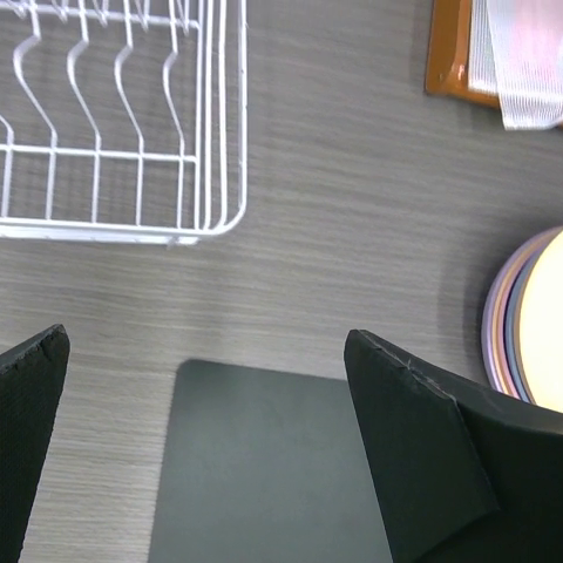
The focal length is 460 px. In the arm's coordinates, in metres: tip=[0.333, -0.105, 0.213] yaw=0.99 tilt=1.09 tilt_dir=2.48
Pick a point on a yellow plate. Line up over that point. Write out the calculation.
Yellow plate: pixel (557, 304)
Spot straight below the gripper: (172, 361)
Gap right in the picture ≈ 0.289 m
Gap up in the picture ≈ 0.041 m
Picture right, in the arm's axes = (cos(yaw), sin(yaw)) = (cos(0.99), sin(0.99)) = (0.549, 0.836)
Picture up, in the arm's axes = (-sin(yaw), cos(yaw)) = (-0.836, 0.549)
Move = gap right × picture right + gap up × picture up = 0.289 × (0.549, 0.836) + 0.041 × (-0.836, 0.549) = (0.124, 0.264) m
Goal = tip + move = (0.333, -0.105) + (0.124, 0.264) = (0.457, 0.159) m
Distance to move = √(0.124² + 0.264²) = 0.292 m
Already lined up (within 0.02 m)? 0.292 ≥ 0.02, so no
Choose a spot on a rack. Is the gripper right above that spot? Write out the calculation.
Rack: pixel (60, 120)
Spot straight below the gripper: (172, 361)
Gap right in the picture ≈ -0.088 m
Gap up in the picture ≈ 0.180 m
Picture right, in the arm's axes = (cos(yaw), sin(yaw)) = (cos(0.99), sin(0.99)) = (0.549, 0.836)
Picture up, in the arm's axes = (-sin(yaw), cos(yaw)) = (-0.836, 0.549)
Move = gap right × picture right + gap up × picture up = -0.088 × (0.549, 0.836) + 0.180 × (-0.836, 0.549) = (-0.199, 0.025) m
Goal = tip + move = (0.333, -0.105) + (-0.199, 0.025) = (0.134, -0.080) m
Distance to move = √((-0.199)² + 0.025²) = 0.201 m
Lined up (within 0.02 m)? 0.201 ≥ 0.02, so no
